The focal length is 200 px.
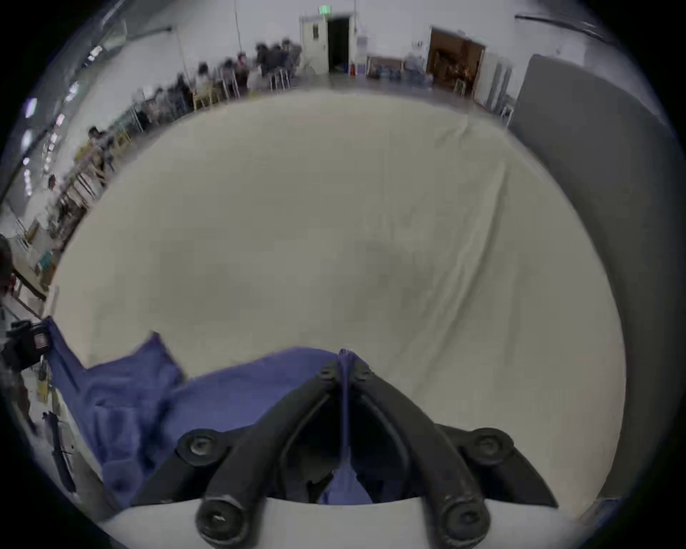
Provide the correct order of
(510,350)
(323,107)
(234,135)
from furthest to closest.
(323,107) > (234,135) > (510,350)

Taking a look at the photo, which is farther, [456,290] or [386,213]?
[386,213]

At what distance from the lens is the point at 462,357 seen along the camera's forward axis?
0.562ft

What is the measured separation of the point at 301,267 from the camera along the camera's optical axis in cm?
22.6

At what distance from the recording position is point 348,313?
0.653 ft

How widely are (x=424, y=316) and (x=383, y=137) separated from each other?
16.17 inches

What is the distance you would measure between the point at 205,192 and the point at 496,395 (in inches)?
20.99

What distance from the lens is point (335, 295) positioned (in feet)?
0.685

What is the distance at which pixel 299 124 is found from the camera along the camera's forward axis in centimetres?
44.6

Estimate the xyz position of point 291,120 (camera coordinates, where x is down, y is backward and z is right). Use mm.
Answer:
(-452, -472, -151)

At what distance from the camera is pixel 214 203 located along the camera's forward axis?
11.40 inches

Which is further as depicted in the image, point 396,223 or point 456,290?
point 396,223

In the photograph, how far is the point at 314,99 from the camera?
24.14 inches

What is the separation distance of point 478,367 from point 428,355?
0.197 ft

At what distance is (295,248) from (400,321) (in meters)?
0.145

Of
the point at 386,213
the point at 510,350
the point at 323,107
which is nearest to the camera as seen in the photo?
the point at 510,350

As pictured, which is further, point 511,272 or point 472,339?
point 511,272

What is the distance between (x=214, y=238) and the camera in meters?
0.251

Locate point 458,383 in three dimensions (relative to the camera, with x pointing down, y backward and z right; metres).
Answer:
(0.107, -0.159, 0.113)

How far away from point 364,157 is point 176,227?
14.30 inches

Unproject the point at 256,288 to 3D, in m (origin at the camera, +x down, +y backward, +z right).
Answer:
(0.015, -0.215, -0.097)

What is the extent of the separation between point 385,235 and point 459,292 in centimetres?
11.3

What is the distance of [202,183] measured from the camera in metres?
0.327
